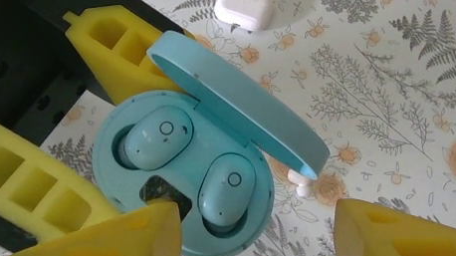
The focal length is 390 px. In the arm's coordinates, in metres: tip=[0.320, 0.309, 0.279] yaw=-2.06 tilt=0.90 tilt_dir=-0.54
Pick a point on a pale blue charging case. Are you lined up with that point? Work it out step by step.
Pale blue charging case: pixel (216, 243)
Going straight down, the gripper lands at: (253, 228)
Gap right in the picture ≈ -0.012 m
Gap up in the picture ≈ -0.004 m
Picture right, in the arm's axes = (cos(yaw), sin(yaw)) = (cos(-2.06), sin(-2.06)) = (-0.470, -0.883)
Picture up, in the arm's axes = (-sin(yaw), cos(yaw)) = (0.883, -0.470)
Move = gap right × picture right + gap up × picture up = -0.012 × (-0.470, -0.883) + (-0.004) × (0.883, -0.470) = (0.002, 0.012) m
Goal = tip + move = (0.320, 0.309) + (0.002, 0.012) = (0.322, 0.321) m
Distance to move = √(0.002² + 0.012²) = 0.012 m
Lined up (within 0.02 m)? 0.012 < 0.02, so yes
